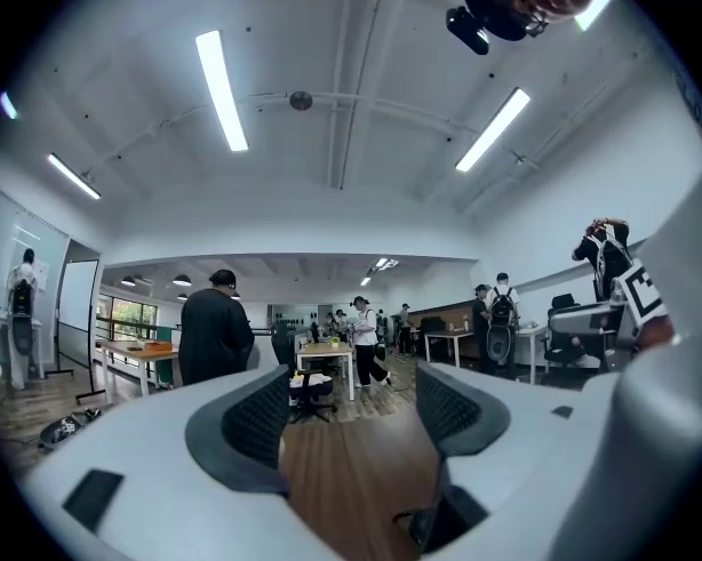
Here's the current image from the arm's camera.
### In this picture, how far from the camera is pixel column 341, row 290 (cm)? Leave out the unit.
555

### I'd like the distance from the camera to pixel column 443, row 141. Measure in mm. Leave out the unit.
1856

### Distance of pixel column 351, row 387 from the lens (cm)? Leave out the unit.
219

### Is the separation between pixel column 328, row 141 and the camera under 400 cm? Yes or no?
yes

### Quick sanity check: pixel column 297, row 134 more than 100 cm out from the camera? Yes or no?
yes

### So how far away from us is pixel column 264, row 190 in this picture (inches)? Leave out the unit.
102

